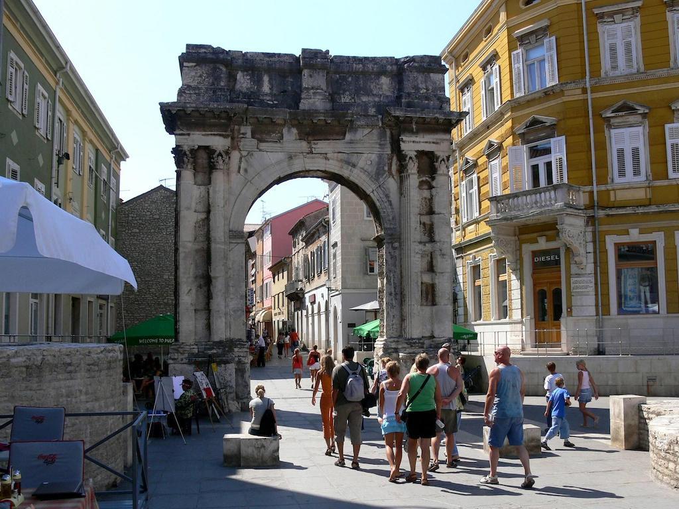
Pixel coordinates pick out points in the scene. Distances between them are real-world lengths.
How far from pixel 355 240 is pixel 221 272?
21.8 meters

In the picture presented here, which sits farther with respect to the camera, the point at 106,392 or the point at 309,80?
the point at 309,80

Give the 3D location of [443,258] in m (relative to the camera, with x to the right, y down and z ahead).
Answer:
(2.69, 0.11, 18.45)

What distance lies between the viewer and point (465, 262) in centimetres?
2955

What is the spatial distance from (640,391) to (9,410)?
57.3ft

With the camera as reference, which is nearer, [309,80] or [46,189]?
[309,80]

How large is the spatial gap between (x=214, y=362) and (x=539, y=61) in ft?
50.4

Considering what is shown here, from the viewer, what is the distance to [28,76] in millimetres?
21672

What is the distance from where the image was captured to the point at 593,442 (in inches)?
510

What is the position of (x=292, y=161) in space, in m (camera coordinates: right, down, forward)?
(-1.21, -2.40, 18.34)

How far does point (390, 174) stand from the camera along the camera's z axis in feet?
61.1

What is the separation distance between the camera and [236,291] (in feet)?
58.1

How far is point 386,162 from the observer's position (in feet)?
61.1

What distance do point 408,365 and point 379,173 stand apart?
4989 mm

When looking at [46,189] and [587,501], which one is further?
[46,189]

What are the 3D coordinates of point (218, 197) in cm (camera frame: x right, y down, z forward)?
(-299, -142, 1759)

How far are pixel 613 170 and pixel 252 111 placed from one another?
39.1ft

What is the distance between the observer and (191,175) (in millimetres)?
17641

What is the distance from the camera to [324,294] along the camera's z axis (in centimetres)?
4491

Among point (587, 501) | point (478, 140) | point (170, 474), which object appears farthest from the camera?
point (478, 140)

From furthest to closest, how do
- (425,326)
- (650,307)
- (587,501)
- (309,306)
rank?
(309,306), (650,307), (425,326), (587,501)

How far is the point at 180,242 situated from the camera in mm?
17375

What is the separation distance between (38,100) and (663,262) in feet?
66.4
